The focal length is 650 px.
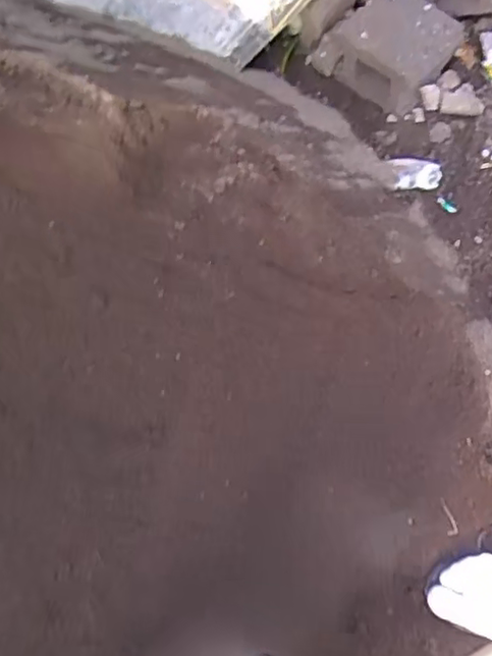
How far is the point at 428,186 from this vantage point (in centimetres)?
125.6

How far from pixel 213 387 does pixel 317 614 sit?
348 millimetres

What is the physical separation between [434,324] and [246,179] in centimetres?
38.8

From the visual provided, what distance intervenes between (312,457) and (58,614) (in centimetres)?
40.9

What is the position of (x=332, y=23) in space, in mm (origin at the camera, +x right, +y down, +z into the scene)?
(182, -637, 1334)

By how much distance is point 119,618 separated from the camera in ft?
2.77

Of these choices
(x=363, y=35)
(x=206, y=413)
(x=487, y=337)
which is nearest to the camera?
(x=206, y=413)

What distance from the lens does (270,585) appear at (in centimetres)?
92.4

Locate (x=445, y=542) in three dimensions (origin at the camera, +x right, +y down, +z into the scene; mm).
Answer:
(303, 324, 994)

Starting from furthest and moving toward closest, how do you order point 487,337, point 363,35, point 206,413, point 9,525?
point 363,35 > point 487,337 > point 206,413 > point 9,525

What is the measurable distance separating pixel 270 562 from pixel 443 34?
3.398 feet

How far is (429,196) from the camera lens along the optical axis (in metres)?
1.26

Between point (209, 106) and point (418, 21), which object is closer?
point (209, 106)

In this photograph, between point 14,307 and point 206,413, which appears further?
point 206,413

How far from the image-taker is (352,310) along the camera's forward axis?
3.485 feet

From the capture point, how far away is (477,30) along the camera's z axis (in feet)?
4.53

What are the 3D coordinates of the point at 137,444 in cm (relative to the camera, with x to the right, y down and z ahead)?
(-15.2, 16.3, 92.5)

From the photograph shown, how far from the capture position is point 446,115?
4.267 feet

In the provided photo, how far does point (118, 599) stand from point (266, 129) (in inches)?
29.18

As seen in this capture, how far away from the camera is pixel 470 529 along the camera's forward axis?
1.00 metres

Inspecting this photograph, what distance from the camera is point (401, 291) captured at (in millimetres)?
1060

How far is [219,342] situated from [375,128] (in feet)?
1.99
